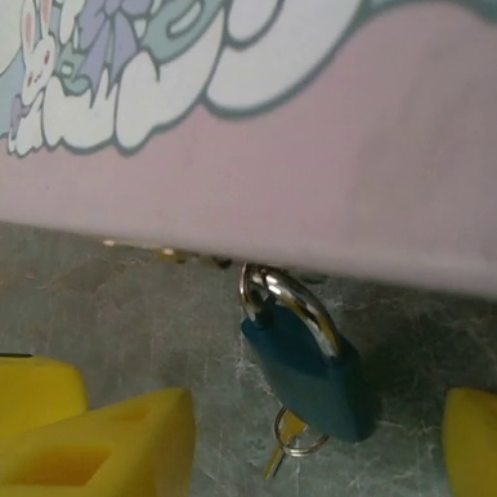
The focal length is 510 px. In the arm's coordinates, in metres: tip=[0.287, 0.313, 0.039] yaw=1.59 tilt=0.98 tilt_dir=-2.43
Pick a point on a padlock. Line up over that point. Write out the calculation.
Padlock: at (312, 368)
Spot straight below the gripper: (336, 411)
Offset right in the image ≈ 0.001 m
Offset up in the image ≈ 0.008 m
Image right, in the arm's axes = (cos(yaw), sin(yaw)) = (cos(1.59), sin(1.59)) = (-0.019, 1.000)
Image up, in the arm's axes = (-sin(yaw), cos(yaw)) = (-1.000, -0.019)
Move = offset right × image right + offset up × image up = 0.001 × (-0.019, 1.000) + 0.008 × (-1.000, -0.019) = (-0.008, 0.001) m
Goal = tip + move = (0.287, 0.313) + (-0.008, 0.001) = (0.279, 0.314) m
Distance to move = √((-0.008)² + 0.001²) = 0.008 m
Already lined up (within 0.02 m)? 0.008 < 0.02, so yes
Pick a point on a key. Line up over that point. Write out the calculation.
Key: at (290, 434)
Spot straight below the gripper: (336, 411)
Offset right in the image ≈ -0.033 m
Offset up in the image ≈ -0.009 m
Image right, in the arm's axes = (cos(yaw), sin(yaw)) = (cos(1.59), sin(1.59)) = (-0.019, 1.000)
Image up, in the arm's axes = (-sin(yaw), cos(yaw)) = (-1.000, -0.019)
Move = offset right × image right + offset up × image up = -0.033 × (-0.019, 1.000) + (-0.009) × (-1.000, -0.019) = (0.010, -0.033) m
Goal = tip + move = (0.287, 0.313) + (0.010, -0.033) = (0.297, 0.280) m
Distance to move = √(0.010² + (-0.033)²) = 0.034 m
Already lined up (within 0.02 m)? 0.034 ≥ 0.02, so no
